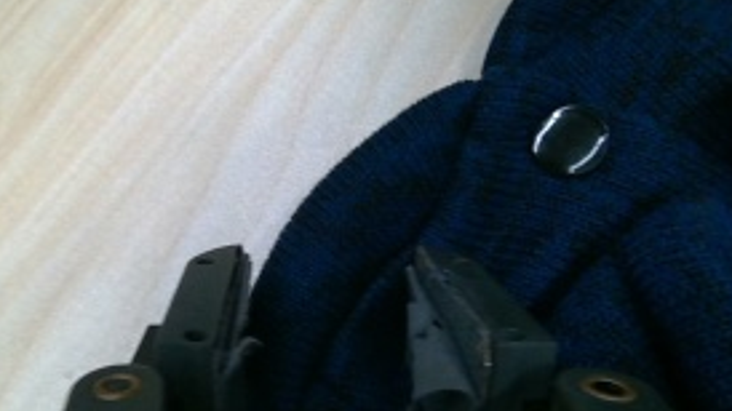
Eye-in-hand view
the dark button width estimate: 0.010 metres
